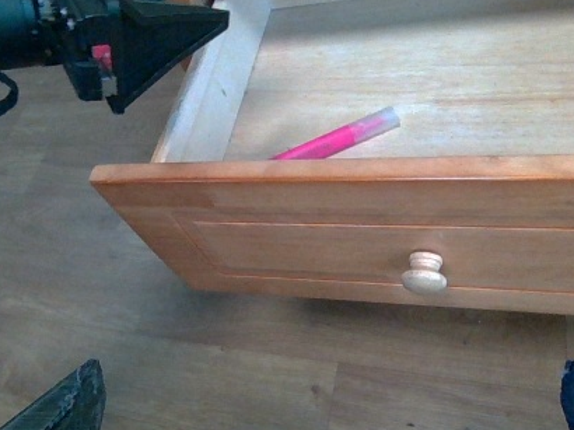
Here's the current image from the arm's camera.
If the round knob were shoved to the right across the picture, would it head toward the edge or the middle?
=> The edge.
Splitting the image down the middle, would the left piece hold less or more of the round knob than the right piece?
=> Less.
